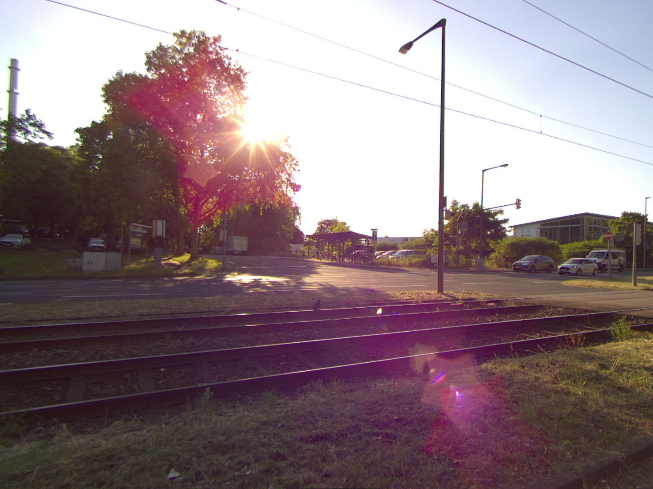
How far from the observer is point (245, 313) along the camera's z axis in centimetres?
945

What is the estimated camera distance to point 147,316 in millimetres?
8520

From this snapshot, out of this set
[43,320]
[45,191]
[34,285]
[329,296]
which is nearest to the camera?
[43,320]

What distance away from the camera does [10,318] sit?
8.00 m

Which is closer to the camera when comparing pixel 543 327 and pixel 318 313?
pixel 543 327

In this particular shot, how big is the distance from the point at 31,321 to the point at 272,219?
6549 cm

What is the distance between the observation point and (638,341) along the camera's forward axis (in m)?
5.97

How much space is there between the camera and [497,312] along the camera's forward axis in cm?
1049

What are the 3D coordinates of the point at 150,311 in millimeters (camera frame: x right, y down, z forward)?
(-3933, 1450, 9198)

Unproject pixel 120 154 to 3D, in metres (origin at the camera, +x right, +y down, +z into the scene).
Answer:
(-13.83, -5.83, 27.71)

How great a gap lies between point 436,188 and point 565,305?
5820mm

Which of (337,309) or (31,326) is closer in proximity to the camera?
(31,326)

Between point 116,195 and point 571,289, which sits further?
point 116,195

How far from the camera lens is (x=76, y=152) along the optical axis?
3481 cm

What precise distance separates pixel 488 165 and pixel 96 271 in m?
35.4

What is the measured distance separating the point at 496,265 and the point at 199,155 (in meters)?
32.8

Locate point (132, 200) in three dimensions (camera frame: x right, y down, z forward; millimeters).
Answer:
(-16013, -3532, 34022)

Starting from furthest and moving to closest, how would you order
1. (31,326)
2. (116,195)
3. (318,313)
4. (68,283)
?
(116,195) > (68,283) > (318,313) > (31,326)

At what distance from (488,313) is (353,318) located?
3.61 meters

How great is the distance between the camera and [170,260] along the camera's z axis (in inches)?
1409

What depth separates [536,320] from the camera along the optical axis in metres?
9.09

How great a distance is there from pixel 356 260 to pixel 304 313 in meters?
34.9

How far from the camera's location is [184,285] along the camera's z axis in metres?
17.3
